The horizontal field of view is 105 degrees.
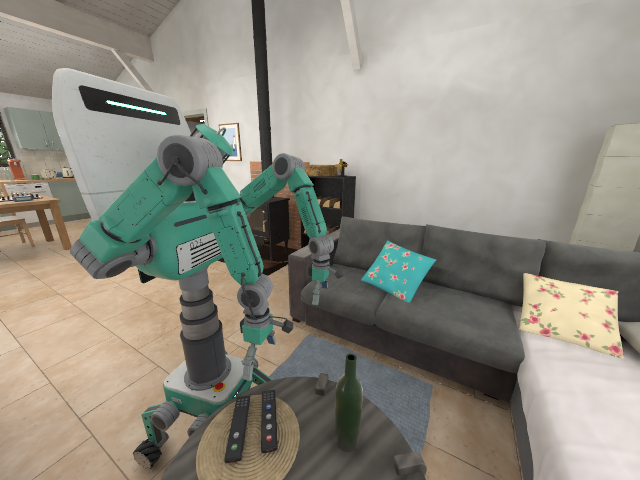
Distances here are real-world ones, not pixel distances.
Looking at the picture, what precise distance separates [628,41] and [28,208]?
6.452 metres

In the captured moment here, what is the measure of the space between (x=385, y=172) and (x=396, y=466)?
8.791 feet

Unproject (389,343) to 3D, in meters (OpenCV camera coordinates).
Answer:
(0.466, 0.694, 1.651)

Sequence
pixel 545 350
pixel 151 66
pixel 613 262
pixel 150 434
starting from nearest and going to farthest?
pixel 150 434, pixel 545 350, pixel 613 262, pixel 151 66

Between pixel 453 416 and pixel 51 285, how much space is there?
3917 millimetres

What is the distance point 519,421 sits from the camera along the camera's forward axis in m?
1.188

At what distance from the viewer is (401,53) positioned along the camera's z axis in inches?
98.04

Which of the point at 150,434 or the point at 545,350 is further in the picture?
the point at 545,350

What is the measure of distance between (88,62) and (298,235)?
16.574ft

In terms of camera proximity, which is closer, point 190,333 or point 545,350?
point 190,333

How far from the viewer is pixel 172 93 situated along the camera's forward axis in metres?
4.346

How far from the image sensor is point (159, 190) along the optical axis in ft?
1.754

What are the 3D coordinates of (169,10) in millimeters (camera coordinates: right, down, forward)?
(-2350, -3583, 3845)

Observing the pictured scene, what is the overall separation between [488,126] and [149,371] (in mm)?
3370

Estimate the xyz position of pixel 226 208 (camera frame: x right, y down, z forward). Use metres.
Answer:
(-0.203, -0.069, 0.536)

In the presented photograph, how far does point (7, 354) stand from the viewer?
1.735 m

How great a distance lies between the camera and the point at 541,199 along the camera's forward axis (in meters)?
2.245

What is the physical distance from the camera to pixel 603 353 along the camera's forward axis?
4.039ft

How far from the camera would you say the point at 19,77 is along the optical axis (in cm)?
441.5

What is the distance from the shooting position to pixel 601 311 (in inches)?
51.32

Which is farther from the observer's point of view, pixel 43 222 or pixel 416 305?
pixel 43 222

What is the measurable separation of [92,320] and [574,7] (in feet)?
15.051

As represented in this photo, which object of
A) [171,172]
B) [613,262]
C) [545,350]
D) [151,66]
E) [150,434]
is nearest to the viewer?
[171,172]
